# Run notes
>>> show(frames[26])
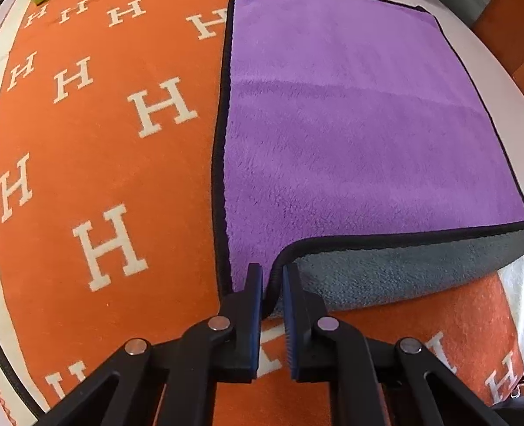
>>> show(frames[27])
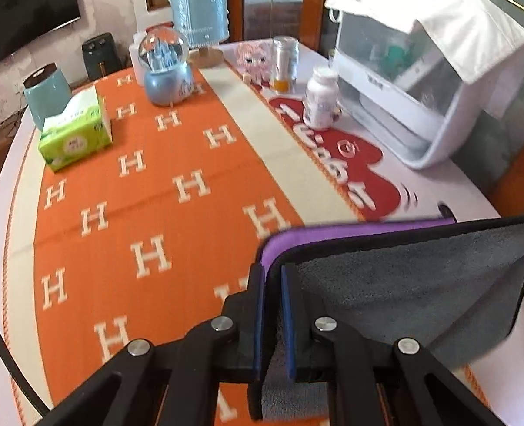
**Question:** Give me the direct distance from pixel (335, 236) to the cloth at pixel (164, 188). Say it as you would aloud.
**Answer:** twenty-four centimetres

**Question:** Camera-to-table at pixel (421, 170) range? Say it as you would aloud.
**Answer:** thirty-nine centimetres

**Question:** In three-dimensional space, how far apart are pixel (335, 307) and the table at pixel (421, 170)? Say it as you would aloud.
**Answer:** thirty-six centimetres

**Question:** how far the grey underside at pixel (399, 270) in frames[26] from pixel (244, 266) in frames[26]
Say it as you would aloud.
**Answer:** nine centimetres

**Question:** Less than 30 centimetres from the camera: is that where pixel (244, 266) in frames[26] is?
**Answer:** yes

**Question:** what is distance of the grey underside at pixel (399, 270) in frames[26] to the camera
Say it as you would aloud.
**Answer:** fourteen centimetres

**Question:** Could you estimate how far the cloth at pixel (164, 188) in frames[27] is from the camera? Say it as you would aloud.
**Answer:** thirty-six centimetres

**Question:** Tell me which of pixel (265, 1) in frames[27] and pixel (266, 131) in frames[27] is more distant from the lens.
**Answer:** pixel (265, 1) in frames[27]

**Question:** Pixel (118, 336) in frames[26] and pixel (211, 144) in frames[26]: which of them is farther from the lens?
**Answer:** pixel (211, 144) in frames[26]

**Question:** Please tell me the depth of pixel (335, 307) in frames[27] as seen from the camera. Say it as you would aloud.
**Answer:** fourteen centimetres

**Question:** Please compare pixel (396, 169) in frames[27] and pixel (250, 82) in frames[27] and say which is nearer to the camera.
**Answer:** pixel (396, 169) in frames[27]

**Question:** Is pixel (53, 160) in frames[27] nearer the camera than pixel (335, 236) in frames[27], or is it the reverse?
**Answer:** pixel (335, 236) in frames[27]

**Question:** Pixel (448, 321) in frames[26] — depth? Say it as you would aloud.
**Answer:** fifteen centimetres

